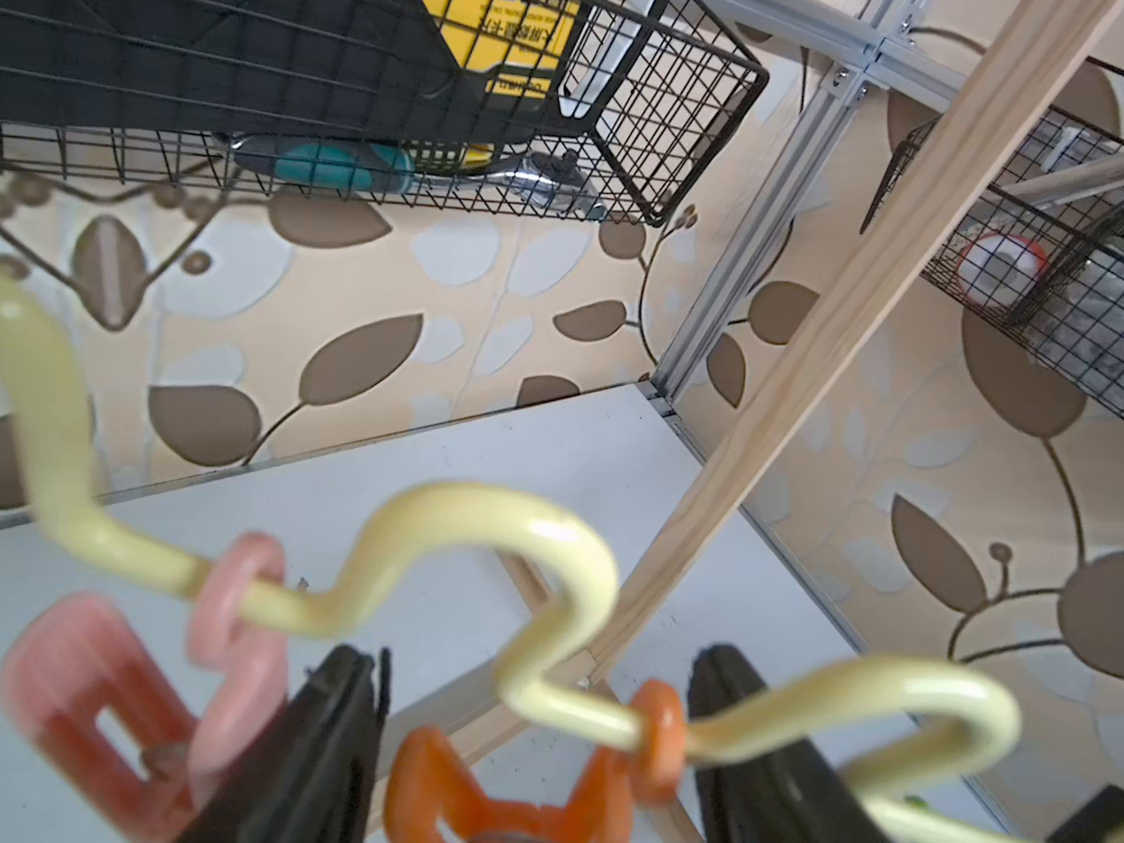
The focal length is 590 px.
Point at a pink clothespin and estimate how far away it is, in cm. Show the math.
Position in the image: (40, 689)
Edges: (61, 772), (283, 550)
Span in the image = √((283 - 61)² + (772 - 550)²) = 314 px
Real span ≈ 4.6 cm
Depth = focal length × real span / span in the image = 590 × 4.6 / 314 = 8.6 cm
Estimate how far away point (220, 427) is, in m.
0.461
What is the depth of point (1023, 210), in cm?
38.0
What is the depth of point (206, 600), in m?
0.084
